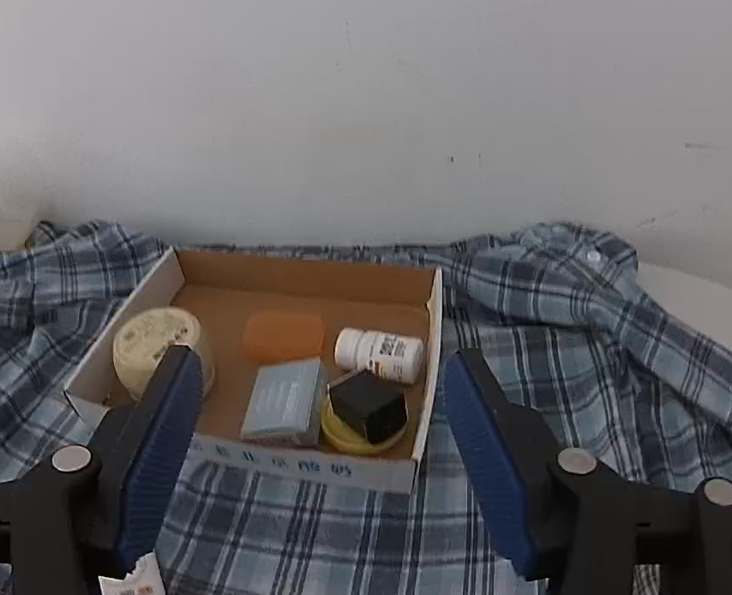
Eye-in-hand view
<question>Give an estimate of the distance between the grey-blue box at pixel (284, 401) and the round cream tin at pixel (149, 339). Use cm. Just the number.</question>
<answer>10.6</answer>
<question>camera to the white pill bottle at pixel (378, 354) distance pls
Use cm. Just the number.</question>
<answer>36.1</answer>
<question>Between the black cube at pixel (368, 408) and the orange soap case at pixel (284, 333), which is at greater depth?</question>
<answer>orange soap case</answer>
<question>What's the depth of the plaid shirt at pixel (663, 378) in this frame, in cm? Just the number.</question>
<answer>32.5</answer>
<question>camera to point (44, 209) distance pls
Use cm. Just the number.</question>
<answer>52.5</answer>
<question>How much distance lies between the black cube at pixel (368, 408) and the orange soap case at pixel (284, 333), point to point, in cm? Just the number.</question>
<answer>11.5</answer>
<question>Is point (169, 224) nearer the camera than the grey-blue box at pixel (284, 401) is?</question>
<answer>Nope</answer>
